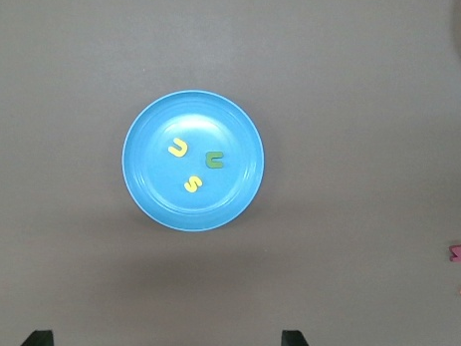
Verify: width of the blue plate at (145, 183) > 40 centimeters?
nope
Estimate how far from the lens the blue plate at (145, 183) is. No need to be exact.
approx. 56 centimeters
